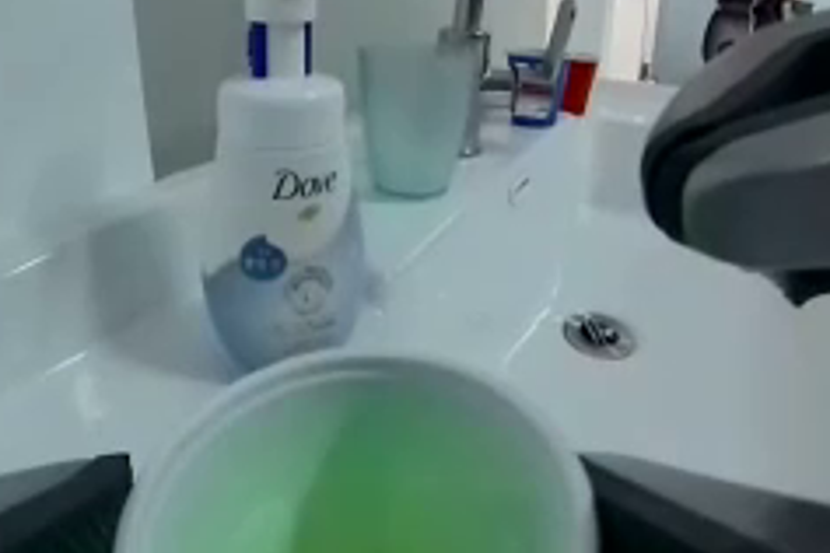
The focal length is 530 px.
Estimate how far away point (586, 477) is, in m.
0.083
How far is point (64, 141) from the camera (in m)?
0.233
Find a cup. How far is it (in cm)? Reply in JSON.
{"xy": [422, 89], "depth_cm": 32.7}
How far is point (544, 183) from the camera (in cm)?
49.8
